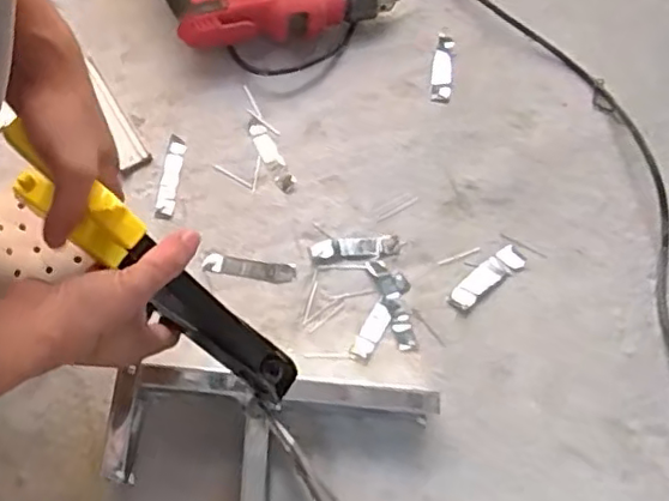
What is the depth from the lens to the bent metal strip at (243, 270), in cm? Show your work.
Edges: (201, 262), (296, 276)
Physical size parallel to the image plane ≈ 8.8 cm
Apparent size = √((296 - 201)² + (276 - 262)²) = 96 px
Focal length ≈ 710 px
Depth = focal length × physical size / apparent size = 710 × 8.8 / 96 = 65.1 cm
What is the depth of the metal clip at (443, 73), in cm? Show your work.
Edges: (444, 34), (440, 103)
Physical size parallel to the image plane ≈ 7.3 cm
Apparent size = √((444 - 440)² + (103 - 34)²) = 69 px
Depth = focal length × physical size / apparent size = 710 × 7.3 / 69 = 75.1 cm
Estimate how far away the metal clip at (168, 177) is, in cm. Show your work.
Edges: (178, 137), (162, 219)
Physical size parallel to the image plane ≈ 8.2 cm
Apparent size = √((178 - 162)² + (219 - 137)²) = 84 px
Depth = focal length × physical size / apparent size = 710 × 8.2 / 84 = 69.3 cm
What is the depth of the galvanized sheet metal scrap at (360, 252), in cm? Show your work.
Edges: (308, 254), (400, 244)
Physical size parallel to the image plane ≈ 8.5 cm
Apparent size = √((400 - 308)² + (254 - 244)²) = 93 px
Depth = focal length × physical size / apparent size = 710 × 8.5 / 93 = 64.9 cm
